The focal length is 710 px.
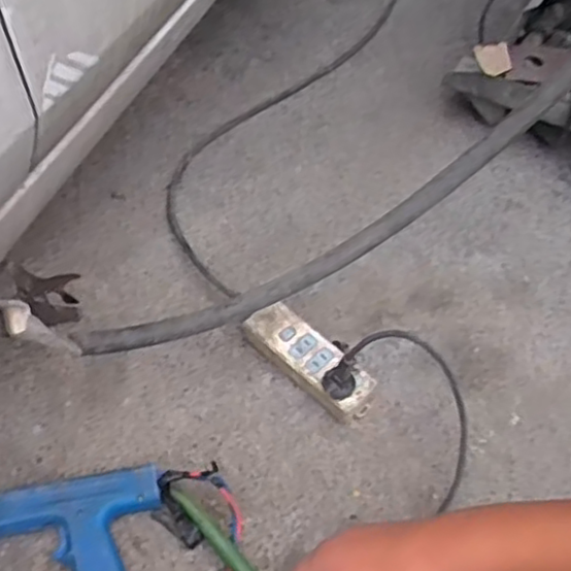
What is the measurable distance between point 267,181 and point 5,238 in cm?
47.3

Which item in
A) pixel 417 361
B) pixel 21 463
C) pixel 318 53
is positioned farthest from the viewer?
pixel 318 53

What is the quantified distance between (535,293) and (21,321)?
62.5 cm

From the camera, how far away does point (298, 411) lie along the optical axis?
0.762 meters

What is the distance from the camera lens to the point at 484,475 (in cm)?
73.3

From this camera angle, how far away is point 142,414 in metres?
0.742

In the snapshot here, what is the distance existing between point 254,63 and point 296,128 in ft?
0.502

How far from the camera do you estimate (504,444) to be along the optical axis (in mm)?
757

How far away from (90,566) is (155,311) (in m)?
0.313

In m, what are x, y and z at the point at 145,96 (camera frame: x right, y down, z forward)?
(-0.209, -0.281, 1.063)

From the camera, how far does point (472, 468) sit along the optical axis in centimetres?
73.5

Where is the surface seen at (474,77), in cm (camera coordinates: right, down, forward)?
(25.8, -28.3, 101.1)

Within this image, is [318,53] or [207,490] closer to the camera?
[207,490]

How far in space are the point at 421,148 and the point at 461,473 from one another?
0.510 meters

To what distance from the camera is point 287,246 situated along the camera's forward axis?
0.917 meters

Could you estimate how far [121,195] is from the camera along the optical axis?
3.069 ft

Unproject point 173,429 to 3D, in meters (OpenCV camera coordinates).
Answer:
(-0.118, 0.152, 0.735)

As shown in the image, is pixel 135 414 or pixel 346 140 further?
pixel 346 140

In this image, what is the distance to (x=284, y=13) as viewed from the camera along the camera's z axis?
122.1 centimetres

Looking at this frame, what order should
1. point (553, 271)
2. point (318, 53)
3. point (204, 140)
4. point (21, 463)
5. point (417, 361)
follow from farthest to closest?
point (318, 53), point (204, 140), point (553, 271), point (417, 361), point (21, 463)

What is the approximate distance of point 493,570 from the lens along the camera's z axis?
389 mm

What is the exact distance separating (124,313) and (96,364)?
0.259ft

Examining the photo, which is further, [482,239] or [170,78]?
[170,78]
